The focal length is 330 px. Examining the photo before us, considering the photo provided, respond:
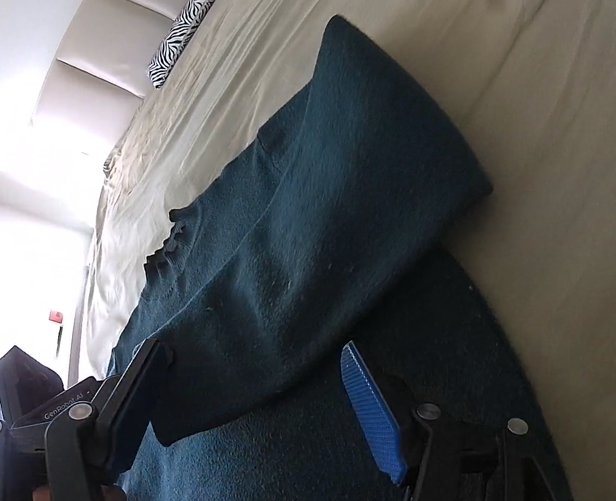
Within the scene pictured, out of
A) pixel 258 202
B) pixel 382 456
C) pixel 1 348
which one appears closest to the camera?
pixel 382 456

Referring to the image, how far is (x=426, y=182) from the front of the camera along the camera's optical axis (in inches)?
6.48

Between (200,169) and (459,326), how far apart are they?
1.458 ft

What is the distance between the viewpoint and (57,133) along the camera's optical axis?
152.8cm

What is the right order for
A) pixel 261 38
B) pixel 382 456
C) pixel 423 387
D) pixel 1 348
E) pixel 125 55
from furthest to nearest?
pixel 1 348
pixel 125 55
pixel 261 38
pixel 423 387
pixel 382 456

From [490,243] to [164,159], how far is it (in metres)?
0.71

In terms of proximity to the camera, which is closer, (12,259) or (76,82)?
(76,82)

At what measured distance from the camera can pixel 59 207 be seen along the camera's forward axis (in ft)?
6.50

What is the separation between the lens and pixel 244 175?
0.34 metres

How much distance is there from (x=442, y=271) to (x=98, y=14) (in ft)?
6.26

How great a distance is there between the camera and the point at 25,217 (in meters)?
1.88

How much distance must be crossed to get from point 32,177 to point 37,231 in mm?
439

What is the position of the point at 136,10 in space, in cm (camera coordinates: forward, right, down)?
(116.4, -78.9, -122.3)

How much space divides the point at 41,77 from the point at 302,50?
2.02 metres

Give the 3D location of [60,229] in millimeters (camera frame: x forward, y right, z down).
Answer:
(2085, -1943, -188)

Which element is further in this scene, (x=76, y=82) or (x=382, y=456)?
(x=76, y=82)

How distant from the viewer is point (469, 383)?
13.2 centimetres

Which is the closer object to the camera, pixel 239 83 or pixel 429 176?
pixel 429 176

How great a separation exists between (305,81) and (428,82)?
0.17 m

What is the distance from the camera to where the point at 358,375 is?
104 millimetres

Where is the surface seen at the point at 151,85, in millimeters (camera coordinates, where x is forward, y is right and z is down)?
(1454, -792, -891)

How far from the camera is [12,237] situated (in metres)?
1.72

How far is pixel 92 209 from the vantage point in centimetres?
203.5
